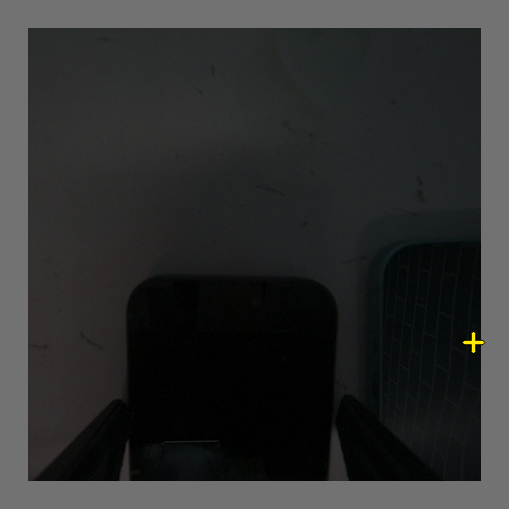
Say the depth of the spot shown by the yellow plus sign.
9.0cm.
